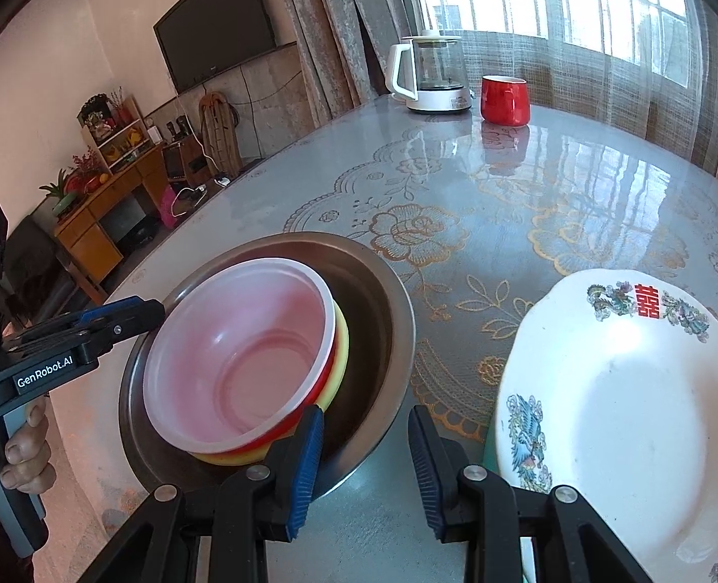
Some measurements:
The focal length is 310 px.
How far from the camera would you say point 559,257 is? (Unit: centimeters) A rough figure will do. 22 cm
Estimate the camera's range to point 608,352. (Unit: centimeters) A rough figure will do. 13 cm
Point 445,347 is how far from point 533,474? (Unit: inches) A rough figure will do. 4 in
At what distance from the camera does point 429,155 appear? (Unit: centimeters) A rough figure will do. 38 cm
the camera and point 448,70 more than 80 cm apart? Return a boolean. false
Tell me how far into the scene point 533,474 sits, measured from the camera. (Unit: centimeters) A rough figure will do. 8 cm
